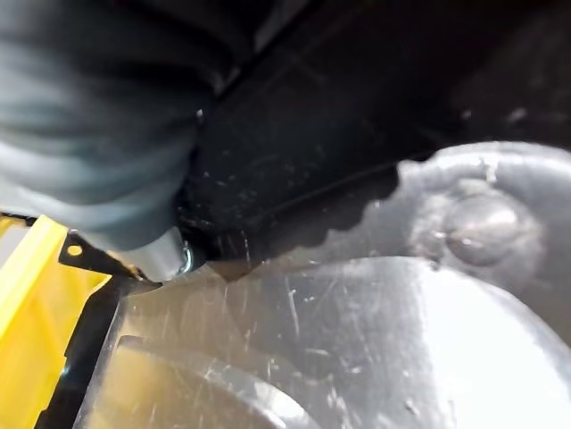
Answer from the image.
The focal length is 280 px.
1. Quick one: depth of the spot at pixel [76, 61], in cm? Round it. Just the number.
7
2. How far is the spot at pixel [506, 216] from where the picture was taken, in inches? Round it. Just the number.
4
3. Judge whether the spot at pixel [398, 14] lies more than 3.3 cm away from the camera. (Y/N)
Y
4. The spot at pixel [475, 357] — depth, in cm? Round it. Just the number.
9
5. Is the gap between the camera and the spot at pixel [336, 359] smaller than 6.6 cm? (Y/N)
N
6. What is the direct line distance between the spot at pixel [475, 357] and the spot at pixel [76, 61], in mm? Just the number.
142
